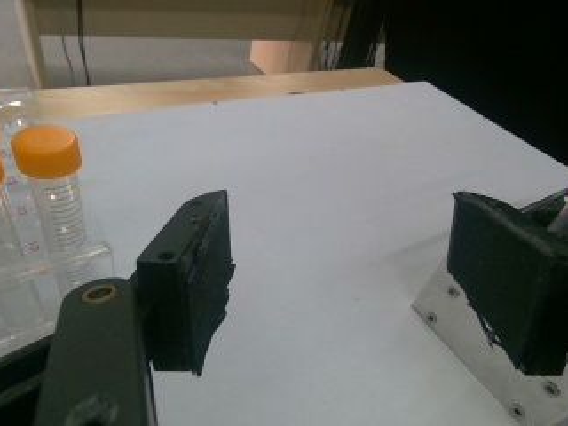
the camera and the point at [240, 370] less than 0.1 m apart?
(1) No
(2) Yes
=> (1) No
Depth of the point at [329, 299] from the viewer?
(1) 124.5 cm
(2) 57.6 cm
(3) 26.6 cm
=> (3) 26.6 cm
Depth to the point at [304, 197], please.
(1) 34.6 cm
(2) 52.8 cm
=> (1) 34.6 cm
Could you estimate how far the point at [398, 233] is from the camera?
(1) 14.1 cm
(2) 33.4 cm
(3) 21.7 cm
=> (2) 33.4 cm
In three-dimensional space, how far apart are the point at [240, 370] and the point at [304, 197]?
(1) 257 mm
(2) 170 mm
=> (2) 170 mm
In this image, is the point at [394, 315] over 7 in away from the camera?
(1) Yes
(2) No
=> (1) Yes
